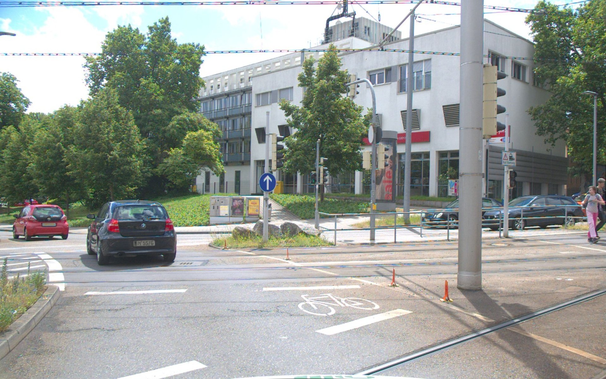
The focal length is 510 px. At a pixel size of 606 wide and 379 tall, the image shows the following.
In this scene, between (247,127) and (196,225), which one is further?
(247,127)

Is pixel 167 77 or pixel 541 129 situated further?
pixel 167 77

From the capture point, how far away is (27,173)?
153ft

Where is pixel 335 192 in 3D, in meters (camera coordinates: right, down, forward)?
(2.35, 0.48, 43.26)

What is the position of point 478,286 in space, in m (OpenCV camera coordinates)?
(2.65, 1.49, 7.92)

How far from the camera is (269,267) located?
37.5 ft

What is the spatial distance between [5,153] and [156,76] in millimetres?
17870

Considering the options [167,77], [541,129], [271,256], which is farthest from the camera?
[167,77]

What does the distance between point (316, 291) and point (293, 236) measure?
8710mm

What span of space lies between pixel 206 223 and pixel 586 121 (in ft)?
89.2

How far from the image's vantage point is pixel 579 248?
1349cm

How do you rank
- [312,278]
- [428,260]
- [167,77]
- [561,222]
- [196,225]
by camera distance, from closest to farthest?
1. [312,278]
2. [428,260]
3. [561,222]
4. [196,225]
5. [167,77]

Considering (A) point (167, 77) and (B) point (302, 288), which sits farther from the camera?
(A) point (167, 77)

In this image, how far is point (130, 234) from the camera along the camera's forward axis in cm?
1070

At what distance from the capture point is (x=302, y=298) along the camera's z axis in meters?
7.74

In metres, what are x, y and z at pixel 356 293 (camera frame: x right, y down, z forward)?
(0.77, 1.62, 8.05)

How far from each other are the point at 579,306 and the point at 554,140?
112 feet

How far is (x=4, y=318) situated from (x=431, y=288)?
6.03 meters

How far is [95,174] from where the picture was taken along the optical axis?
35296 mm

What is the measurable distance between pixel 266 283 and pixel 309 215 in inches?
811

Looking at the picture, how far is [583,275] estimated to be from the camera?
9.36 m

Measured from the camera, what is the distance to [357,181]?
44.1 metres

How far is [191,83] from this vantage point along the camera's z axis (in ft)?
189
